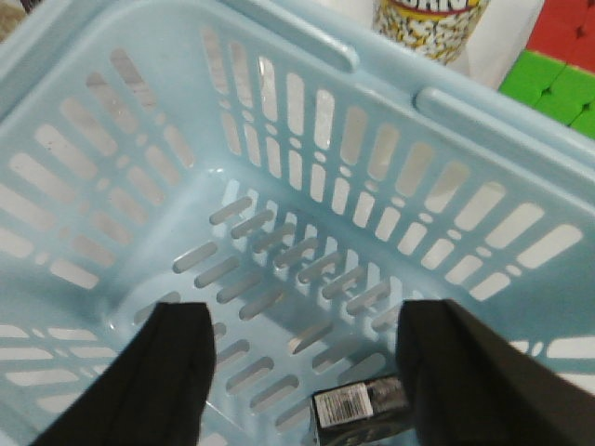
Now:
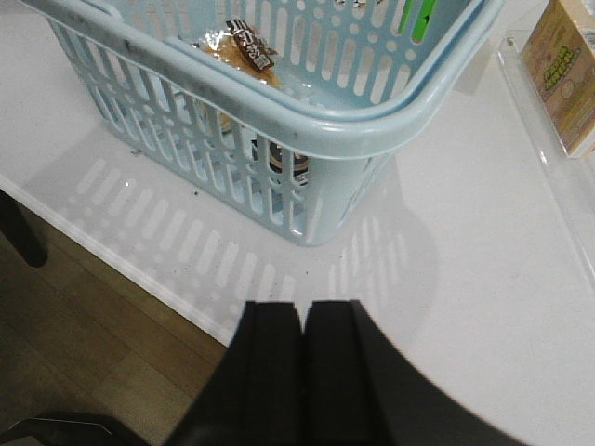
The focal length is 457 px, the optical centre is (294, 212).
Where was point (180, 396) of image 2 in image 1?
hidden
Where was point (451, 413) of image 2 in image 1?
on the gripper
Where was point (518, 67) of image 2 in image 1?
out of view
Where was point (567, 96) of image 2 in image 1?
out of view
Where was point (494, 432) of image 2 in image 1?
on the gripper
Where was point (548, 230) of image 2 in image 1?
out of view
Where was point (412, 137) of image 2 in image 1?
out of view
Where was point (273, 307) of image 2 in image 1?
on the gripper
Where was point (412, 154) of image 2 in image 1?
hidden
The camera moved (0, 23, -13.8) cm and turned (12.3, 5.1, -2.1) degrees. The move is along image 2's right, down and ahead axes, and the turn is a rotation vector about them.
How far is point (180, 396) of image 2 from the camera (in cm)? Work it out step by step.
Same point in image 1: hidden, so can't triangulate
Estimated depth ≈ 105.6 cm
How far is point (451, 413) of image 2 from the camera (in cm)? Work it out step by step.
Same point in image 1: it moves with the camera, so can't triangulate
Estimated depth ≈ 7.3 cm
